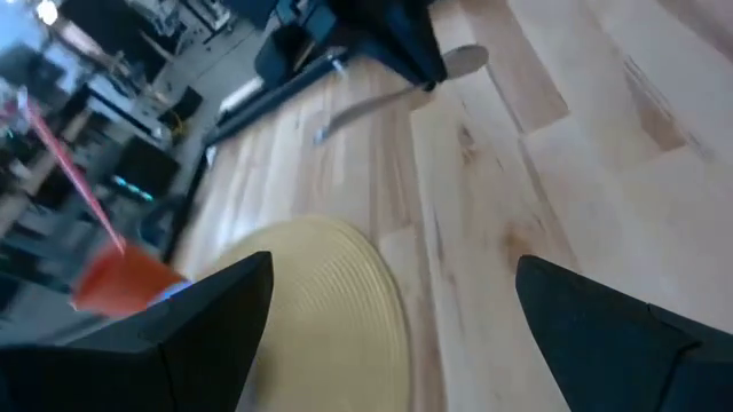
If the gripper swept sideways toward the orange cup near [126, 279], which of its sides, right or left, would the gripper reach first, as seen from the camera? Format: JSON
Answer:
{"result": "right"}
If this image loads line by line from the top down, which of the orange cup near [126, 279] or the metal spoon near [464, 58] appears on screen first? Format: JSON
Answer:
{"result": "the metal spoon"}
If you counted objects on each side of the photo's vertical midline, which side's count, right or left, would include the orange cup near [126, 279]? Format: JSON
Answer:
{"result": "left"}
